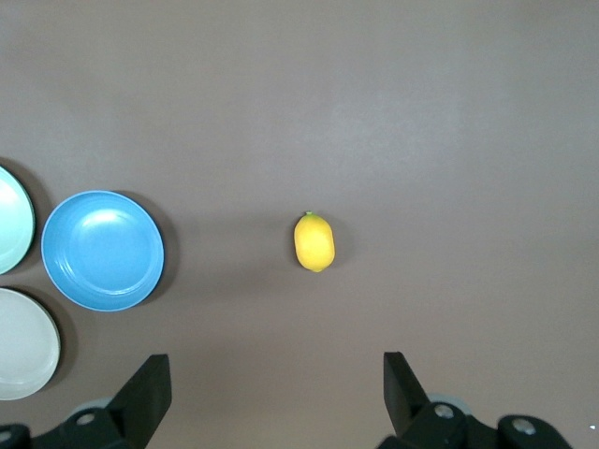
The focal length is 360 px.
depth of pixel column 189, row 301
Measure in mm.
Answer: 603 mm
Depth estimate for pixel column 334, row 143, please. Measure in mm.
Answer: 560 mm
whats closer to the camera pixel column 470, row 66 or pixel column 67, row 361
Answer: pixel column 470, row 66
Depth to pixel column 87, row 394, please. Measure in mm.
Answer: 631 mm
Estimate the real-world distance between pixel column 289, row 242 and pixel column 67, row 361. Measure in mm.
Answer: 442 mm
I want to know how far pixel column 99, row 149 is from the camera. Measure in mm.
Answer: 571 mm
Compute the depth of pixel column 289, row 242 in camera coordinates. Measure in mm.
Answer: 585 mm
